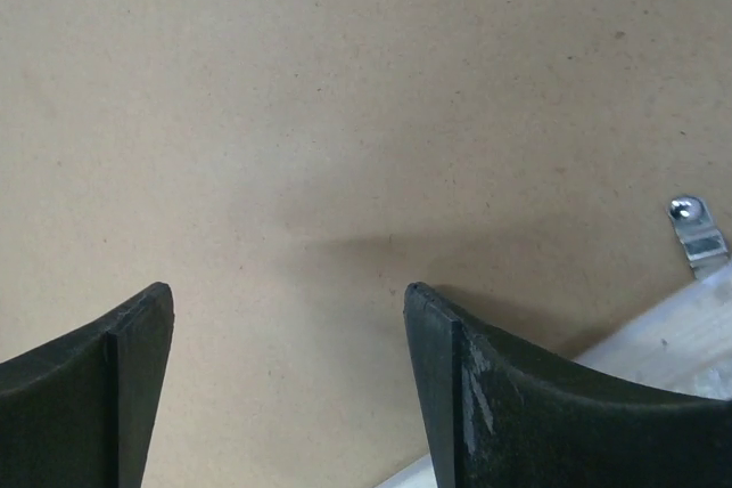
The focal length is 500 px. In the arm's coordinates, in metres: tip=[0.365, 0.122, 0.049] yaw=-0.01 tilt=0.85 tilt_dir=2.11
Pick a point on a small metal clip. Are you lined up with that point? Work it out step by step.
Small metal clip: pixel (698, 234)
Spot straight below the gripper: (332, 270)
Error right in the picture ≈ 0.101 m
Error up in the picture ≈ 0.022 m
Picture right, in the arm's axes = (cos(yaw), sin(yaw)) = (cos(-0.01), sin(-0.01)) = (1.000, -0.010)
Picture up, in the arm's axes = (-sin(yaw), cos(yaw)) = (0.010, 1.000)
Move = error right × picture right + error up × picture up = 0.101 × (1.000, -0.010) + 0.022 × (0.010, 1.000) = (0.101, 0.021) m
New position = tip + move = (0.365, 0.122) + (0.101, 0.021) = (0.466, 0.143) m
Distance to move = √(0.101² + 0.021²) = 0.103 m
Lined up (within 0.02 m)? 0.103 ≥ 0.02, so no
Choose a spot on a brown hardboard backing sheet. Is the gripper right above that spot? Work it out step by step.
Brown hardboard backing sheet: pixel (289, 136)
Spot straight below the gripper: (332, 270)
Error right in the picture ≈ -0.016 m
Error up in the picture ≈ 0.047 m
Picture right, in the arm's axes = (cos(yaw), sin(yaw)) = (cos(-0.01), sin(-0.01)) = (1.000, -0.010)
Picture up, in the arm's axes = (-sin(yaw), cos(yaw)) = (0.010, 1.000)
Move = error right × picture right + error up × picture up = -0.016 × (1.000, -0.010) + 0.047 × (0.010, 1.000) = (-0.016, 0.047) m
New position = tip + move = (0.365, 0.122) + (-0.016, 0.047) = (0.349, 0.169) m
Distance to move = √((-0.016)² + 0.047²) = 0.050 m
Lined up (within 0.02 m)? 0.050 ≥ 0.02, so no
